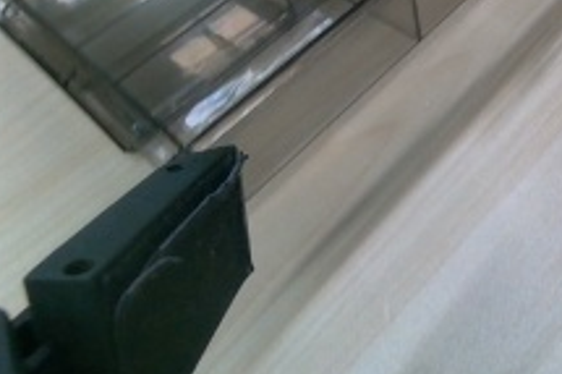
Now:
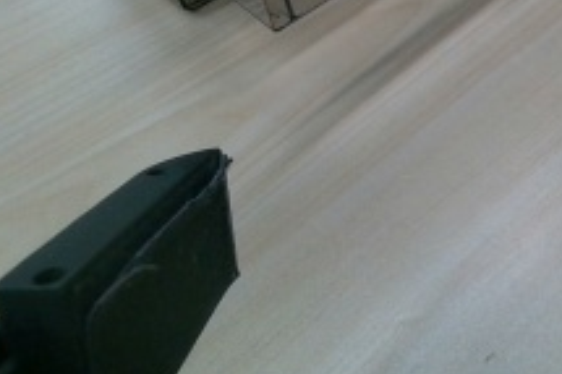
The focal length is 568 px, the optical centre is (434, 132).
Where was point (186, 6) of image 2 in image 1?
[125, 147]
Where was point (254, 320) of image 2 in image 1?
out of view
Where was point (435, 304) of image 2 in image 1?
out of view
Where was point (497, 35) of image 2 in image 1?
[485, 167]
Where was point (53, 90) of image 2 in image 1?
out of view
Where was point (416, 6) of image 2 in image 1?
[390, 130]
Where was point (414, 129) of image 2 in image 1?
[394, 311]
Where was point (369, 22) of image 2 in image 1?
[337, 155]
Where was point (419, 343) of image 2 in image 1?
out of view
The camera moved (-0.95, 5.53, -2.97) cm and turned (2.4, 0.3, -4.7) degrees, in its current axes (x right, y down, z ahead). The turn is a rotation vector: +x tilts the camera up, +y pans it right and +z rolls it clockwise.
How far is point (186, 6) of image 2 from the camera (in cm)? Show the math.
Match in image 1: (125, 147)
Lens distortion: small
With the camera's turn undone = (125, 147) rotated by (-2.4, -0.3, 4.7) degrees = (120, 145)
Shift in y = 145 - 6 = 139 px
Pixels from centre = 145 - 132 = 13 px
Depth = (focal length · move down - pixels from centre · move ahead) / shift = (568 · 5.53 - 13 · (-2.97)) / 139 = (3141.04 - (-38.61)) / 139 = 3179.65 / 139 = 22.9 cm
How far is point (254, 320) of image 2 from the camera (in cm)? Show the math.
Match in image 1: out of view, so can't triangulate
Estimated depth ≈ 14.6 cm
